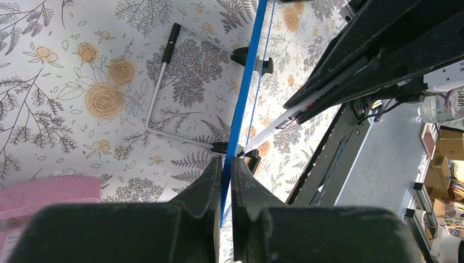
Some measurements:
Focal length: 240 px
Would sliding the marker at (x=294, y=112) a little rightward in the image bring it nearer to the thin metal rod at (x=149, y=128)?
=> no
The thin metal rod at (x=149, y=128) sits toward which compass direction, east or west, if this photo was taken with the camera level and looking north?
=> west
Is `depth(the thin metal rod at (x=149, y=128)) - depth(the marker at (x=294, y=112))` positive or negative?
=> positive
